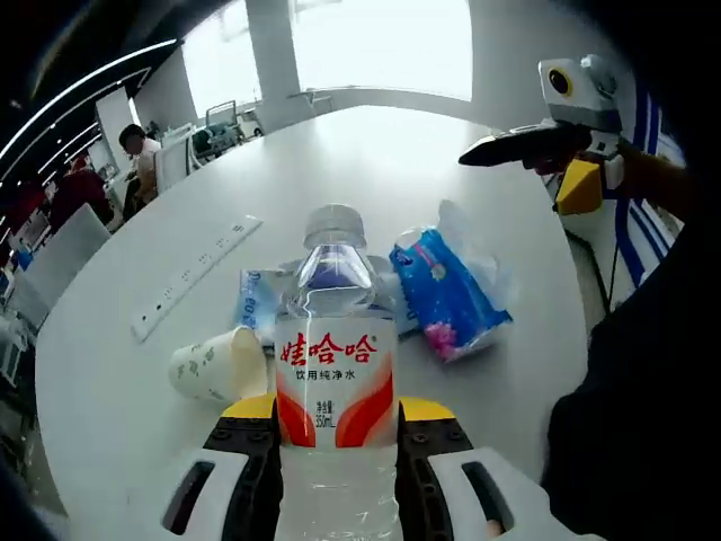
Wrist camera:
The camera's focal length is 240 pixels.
- Note to self: check how much farther point [339, 123] is from the camera than point [446, 329]. Answer in centimeters. No need to be exact.
- ~64 cm.
- Note to self: check how much farther point [328, 89] is from the camera than point [499, 124]. Answer in centimeters. No need to be exact.
- ~52 cm.
- Note to self: check how much farther point [445, 338] is from the camera than point [368, 344]. Answer in centimeters. No need to be exact.
- ~12 cm.
- From point [328, 89], how far is point [339, 123] in centimeters? No need to be exact.
- ~153 cm.
- How long would a straight line from point [446, 329] to point [456, 156] be in centimeters? No need to be exact.
- ~55 cm.
- How far is point [456, 156] from where the picture was taken in centimeters? No need to be exact.
- ~53 cm.
